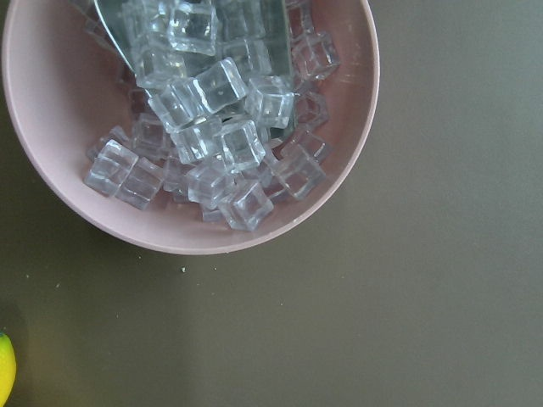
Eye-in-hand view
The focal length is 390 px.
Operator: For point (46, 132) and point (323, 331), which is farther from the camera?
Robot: point (323, 331)
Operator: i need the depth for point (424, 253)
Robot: 32.5 centimeters
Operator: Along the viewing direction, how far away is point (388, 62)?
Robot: 31.1 centimeters
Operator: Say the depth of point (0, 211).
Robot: 30.3 centimeters
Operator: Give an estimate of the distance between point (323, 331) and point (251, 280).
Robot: 7.5 centimeters
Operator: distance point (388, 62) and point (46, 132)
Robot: 24.7 centimeters
